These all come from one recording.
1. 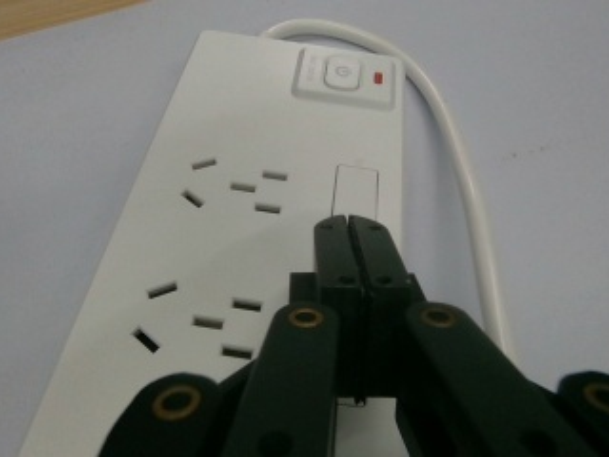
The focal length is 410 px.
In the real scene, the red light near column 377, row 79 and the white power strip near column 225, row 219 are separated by 3.3 in, point to point.
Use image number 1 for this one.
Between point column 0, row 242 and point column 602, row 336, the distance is 8.3 in.
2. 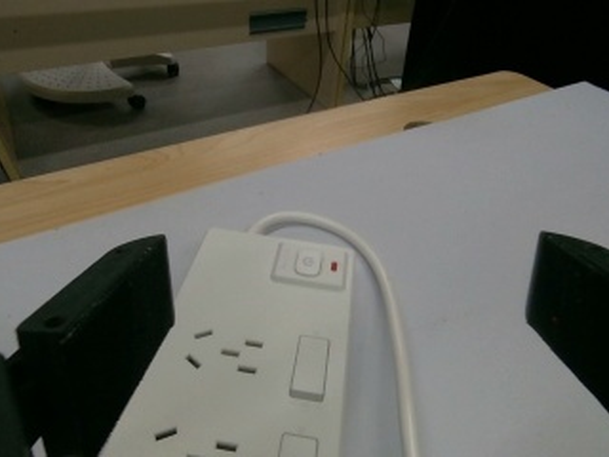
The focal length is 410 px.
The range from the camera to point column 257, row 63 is 82.9 in.
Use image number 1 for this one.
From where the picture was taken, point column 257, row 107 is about 5.8 in away.
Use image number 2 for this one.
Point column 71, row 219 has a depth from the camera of 11.7 in.
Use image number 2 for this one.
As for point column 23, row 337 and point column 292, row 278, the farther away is point column 292, row 278.
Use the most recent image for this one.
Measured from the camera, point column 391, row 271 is 10.1 in away.
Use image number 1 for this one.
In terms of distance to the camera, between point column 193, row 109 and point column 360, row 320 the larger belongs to point column 193, row 109.
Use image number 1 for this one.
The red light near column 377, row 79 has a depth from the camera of 6.2 in.
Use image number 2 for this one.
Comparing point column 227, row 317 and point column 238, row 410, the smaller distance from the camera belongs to point column 238, row 410.
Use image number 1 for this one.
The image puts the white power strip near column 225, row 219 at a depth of 4.9 in.
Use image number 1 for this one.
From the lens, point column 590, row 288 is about 5.9 in away.
